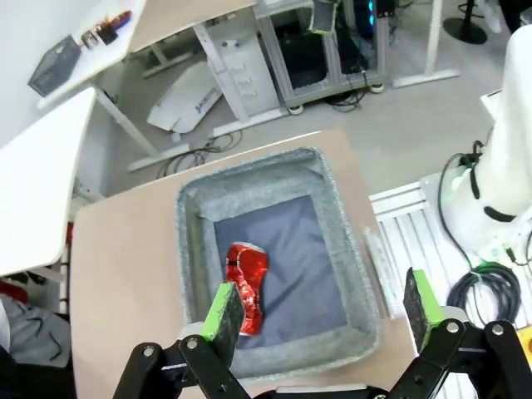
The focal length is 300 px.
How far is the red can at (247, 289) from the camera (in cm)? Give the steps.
Physical size ≈ 12.4 cm
Endpoints: (247, 243), (247, 334)
Size in the image = 334 − 243 = 91 px
Depth = focal length × physical size ÷ size in the image = 300 × 12.4 ÷ 91 = 40.9 cm
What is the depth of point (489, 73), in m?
1.436
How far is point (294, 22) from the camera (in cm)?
136.2
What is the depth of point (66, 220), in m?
0.627
